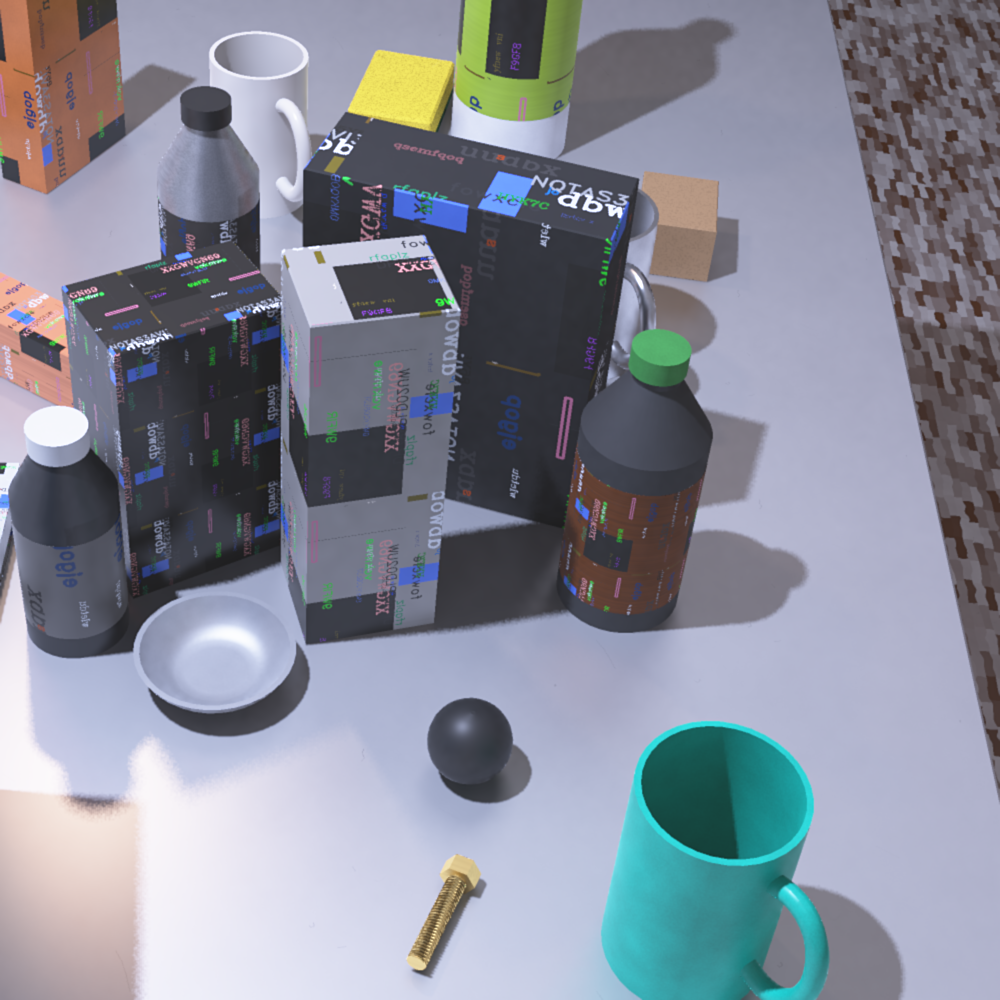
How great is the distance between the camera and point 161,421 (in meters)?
0.87

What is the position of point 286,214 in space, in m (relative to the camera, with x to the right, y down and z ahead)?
(-0.151, -0.203, 1.230)

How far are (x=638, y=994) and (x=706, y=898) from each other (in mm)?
88

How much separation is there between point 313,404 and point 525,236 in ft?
0.50

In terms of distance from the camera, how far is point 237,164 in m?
1.04

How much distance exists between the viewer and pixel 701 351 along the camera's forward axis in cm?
115.2

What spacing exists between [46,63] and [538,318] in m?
0.45

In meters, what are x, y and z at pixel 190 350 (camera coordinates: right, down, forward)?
(-0.153, -0.074, 0.855)

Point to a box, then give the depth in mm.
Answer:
(683,224), 1186 mm

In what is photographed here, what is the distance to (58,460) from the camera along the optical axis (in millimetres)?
831

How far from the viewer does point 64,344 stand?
3.376 feet

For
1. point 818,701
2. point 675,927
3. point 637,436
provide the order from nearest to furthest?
point 675,927 → point 637,436 → point 818,701

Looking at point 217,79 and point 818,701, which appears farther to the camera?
point 217,79

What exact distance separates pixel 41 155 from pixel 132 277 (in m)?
0.37

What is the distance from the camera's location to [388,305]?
0.80 meters

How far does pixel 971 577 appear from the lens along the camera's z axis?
2.19 meters

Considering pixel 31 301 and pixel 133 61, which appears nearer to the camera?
pixel 31 301

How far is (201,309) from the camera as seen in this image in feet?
2.83
